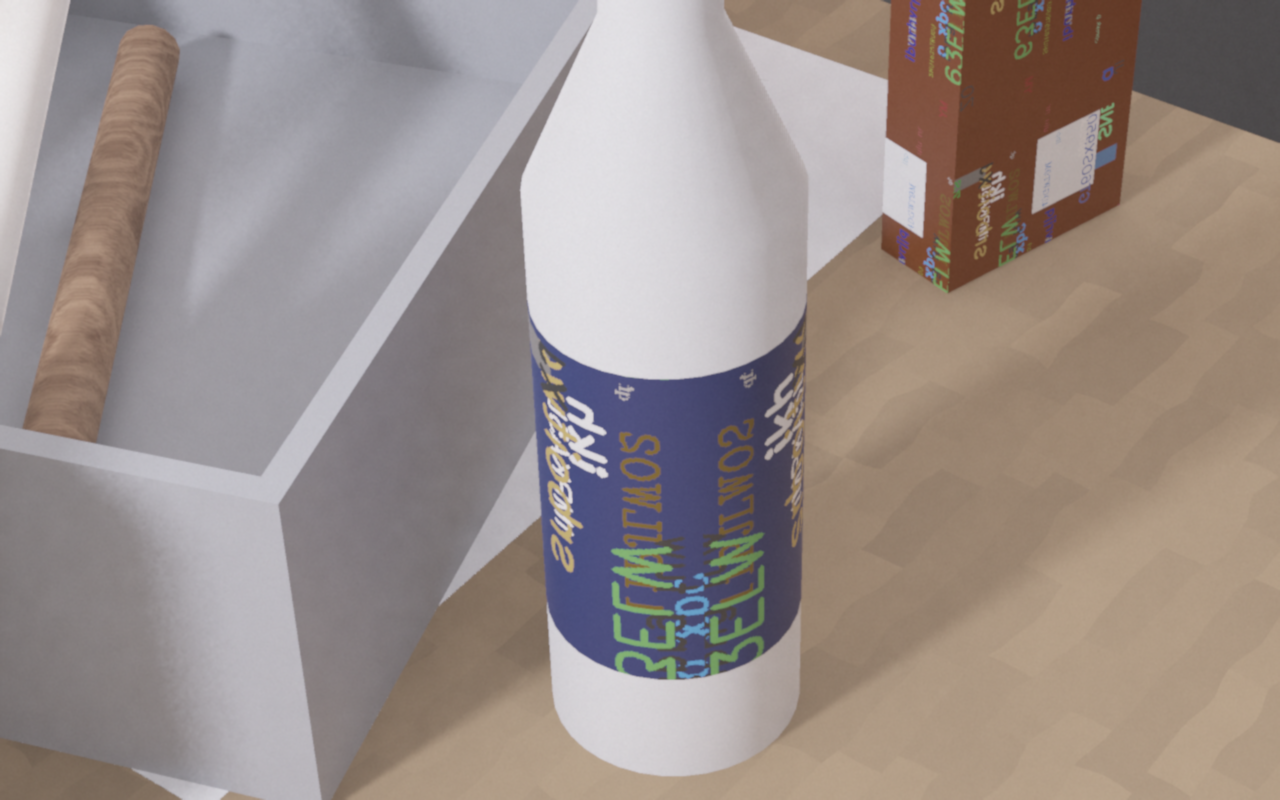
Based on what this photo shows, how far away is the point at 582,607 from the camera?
2.464 feet

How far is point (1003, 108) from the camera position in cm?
92.8

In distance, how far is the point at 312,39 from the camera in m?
1.10

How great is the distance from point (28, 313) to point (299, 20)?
20.0cm

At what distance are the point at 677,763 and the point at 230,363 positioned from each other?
0.25 metres

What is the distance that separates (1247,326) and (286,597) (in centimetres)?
39.6

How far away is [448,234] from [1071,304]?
271 millimetres

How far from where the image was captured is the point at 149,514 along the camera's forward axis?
0.71 metres

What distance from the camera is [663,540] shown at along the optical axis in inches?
28.39

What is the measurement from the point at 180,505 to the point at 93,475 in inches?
1.01

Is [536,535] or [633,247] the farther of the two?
[536,535]

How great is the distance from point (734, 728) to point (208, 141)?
1.299ft

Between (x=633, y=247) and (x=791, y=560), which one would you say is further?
(x=791, y=560)

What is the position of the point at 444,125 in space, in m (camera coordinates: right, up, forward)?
(-0.079, 0.110, 1.055)

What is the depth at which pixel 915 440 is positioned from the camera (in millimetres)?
898

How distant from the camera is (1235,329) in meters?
0.94

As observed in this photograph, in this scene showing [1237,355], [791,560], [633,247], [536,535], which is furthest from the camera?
[1237,355]

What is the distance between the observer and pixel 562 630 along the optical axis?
2.520 feet

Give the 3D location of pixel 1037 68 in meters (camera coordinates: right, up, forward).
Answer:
(0.141, 0.117, 0.929)

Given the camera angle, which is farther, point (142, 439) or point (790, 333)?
point (142, 439)

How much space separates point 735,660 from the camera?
2.479ft

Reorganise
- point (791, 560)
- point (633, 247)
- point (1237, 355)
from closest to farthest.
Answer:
1. point (633, 247)
2. point (791, 560)
3. point (1237, 355)

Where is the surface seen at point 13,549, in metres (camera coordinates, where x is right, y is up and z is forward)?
(-0.177, -0.042, 0.742)
